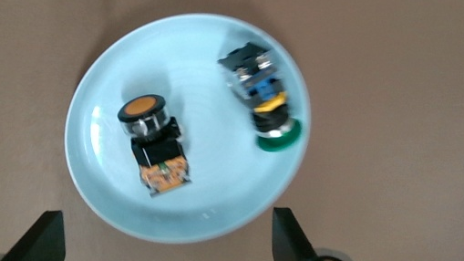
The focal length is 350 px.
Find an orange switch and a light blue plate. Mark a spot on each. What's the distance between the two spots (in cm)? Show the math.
Orange switch: pixel (151, 138), depth ≈ 24.5 cm
Light blue plate: pixel (208, 174), depth ≈ 29.9 cm
Gap in the image plane ≈ 5.7 cm
Depth gap = 29.9 − 24.5 = 5.4 cm
Straight-line distance = √(gap in the image plane² + depth gap²) = √(5.7² + 5.4²) = 7.9 cm
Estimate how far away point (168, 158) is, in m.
0.251
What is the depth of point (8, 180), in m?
0.264
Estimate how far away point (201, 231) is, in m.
0.299
